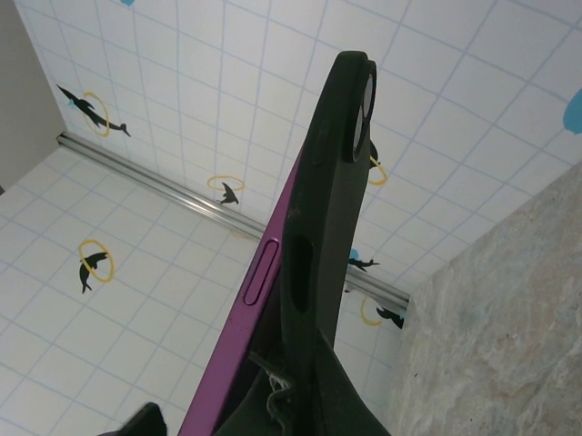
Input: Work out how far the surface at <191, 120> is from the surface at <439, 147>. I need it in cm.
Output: 45.7 cm
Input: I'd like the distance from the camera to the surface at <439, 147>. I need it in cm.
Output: 52.3 cm
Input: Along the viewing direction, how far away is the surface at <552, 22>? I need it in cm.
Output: 36.2 cm
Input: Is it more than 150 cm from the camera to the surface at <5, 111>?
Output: no
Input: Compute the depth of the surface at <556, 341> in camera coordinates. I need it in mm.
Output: 344 mm
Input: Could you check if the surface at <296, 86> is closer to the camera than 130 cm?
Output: yes
